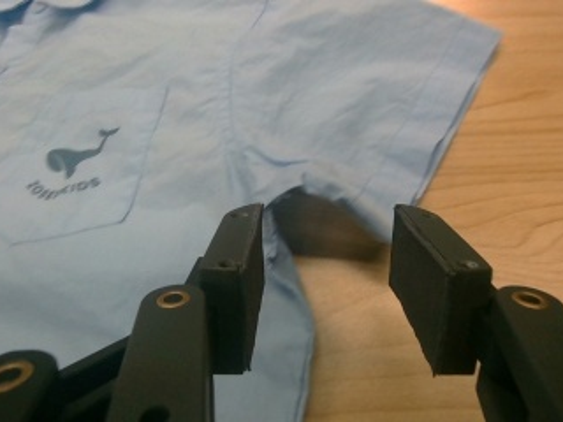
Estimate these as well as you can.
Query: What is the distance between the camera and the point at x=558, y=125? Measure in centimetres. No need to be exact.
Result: Around 16 cm.
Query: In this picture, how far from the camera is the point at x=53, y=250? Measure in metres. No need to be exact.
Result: Around 0.18 m.
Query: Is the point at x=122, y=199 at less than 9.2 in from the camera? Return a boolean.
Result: True
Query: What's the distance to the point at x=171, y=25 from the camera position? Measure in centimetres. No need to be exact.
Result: Around 25 cm.
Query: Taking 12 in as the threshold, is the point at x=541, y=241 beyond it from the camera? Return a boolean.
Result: False
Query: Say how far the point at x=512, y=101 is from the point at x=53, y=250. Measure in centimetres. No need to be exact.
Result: Around 22 cm.
